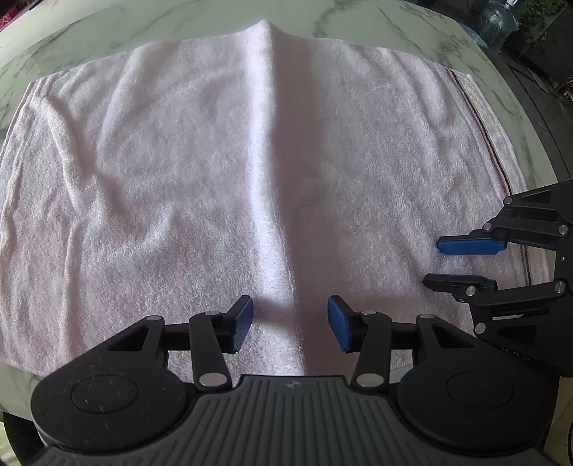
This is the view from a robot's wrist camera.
[request] How far is the spot at pixel (448, 255) from the spot at pixel (150, 358)?
A) 20 cm
B) 10 cm
[reply] A) 20 cm
[request] Distance of the spot at pixel (348, 164) from the lens?
A) 28 cm
B) 42 cm
C) 63 cm
D) 19 cm
[reply] D) 19 cm
[request] What depth does the camera see the spot at pixel (448, 255) at?
A) 18 cm
B) 9 cm
C) 5 cm
[reply] A) 18 cm
[request] I'd like the distance from the camera to the spot at pixel (418, 330).
A) 14 cm
B) 5 cm
C) 8 cm
[reply] C) 8 cm
[request] the spot at pixel (265, 150) vs the spot at pixel (150, 358), which is further away
A) the spot at pixel (150, 358)
B) the spot at pixel (265, 150)
[reply] B) the spot at pixel (265, 150)
[request] How far off is the spot at pixel (68, 175) from whoever took this picture?
A) 15 cm
B) 7 cm
[reply] A) 15 cm
[request] please estimate depth for the spot at pixel (199, 120)
A) 18 cm
B) 9 cm
[reply] A) 18 cm
